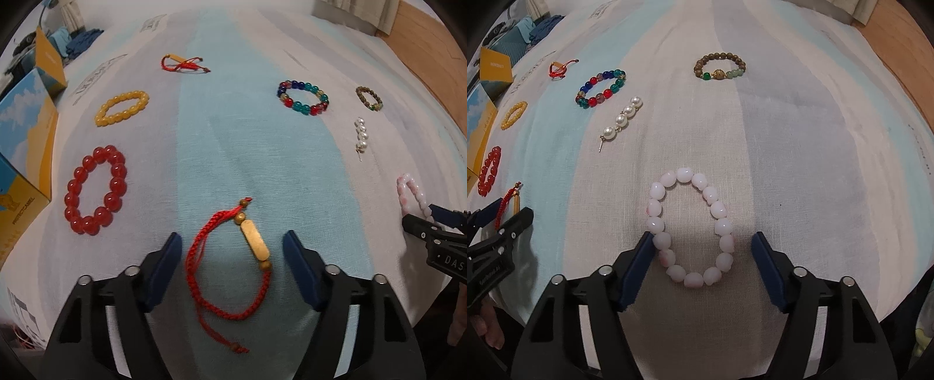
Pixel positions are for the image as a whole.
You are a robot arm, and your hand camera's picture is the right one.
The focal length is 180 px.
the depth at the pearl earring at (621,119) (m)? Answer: About 0.135 m
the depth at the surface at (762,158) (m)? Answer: About 0.130 m
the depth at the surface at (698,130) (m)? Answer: About 0.136 m
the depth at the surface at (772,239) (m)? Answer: About 0.109 m
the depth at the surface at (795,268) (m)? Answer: About 0.072 m
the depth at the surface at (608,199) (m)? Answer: About 0.114 m
